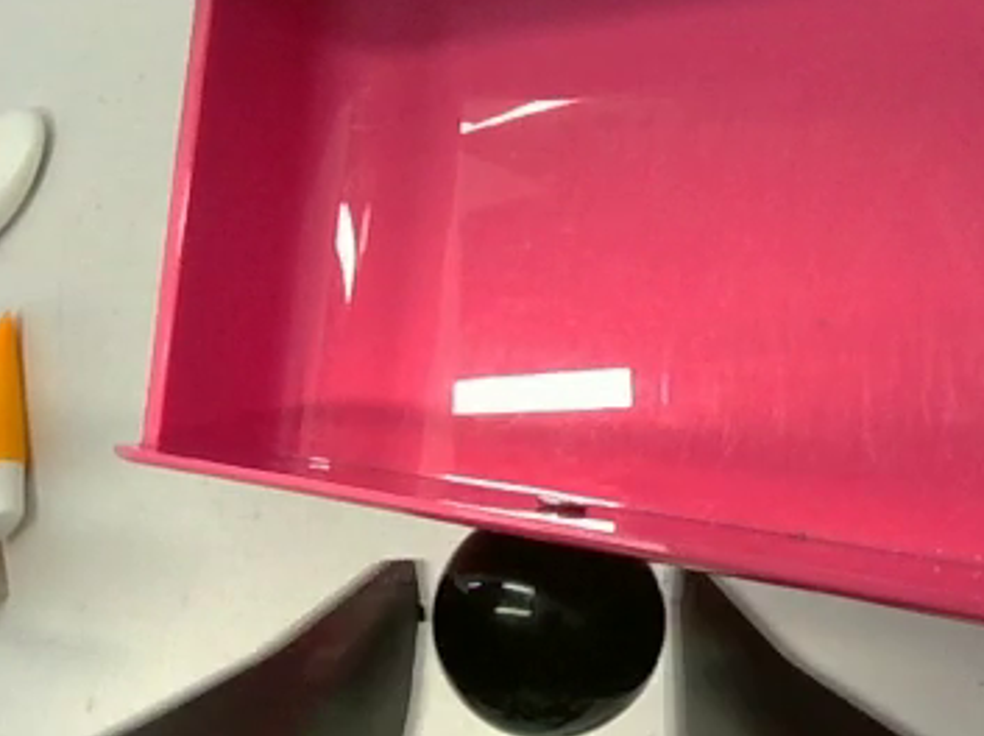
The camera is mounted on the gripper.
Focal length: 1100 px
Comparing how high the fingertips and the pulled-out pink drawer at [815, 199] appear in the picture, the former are lower.
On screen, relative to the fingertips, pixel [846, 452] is higher.
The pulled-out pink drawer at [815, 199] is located 65 mm from the end effector's fingertips.
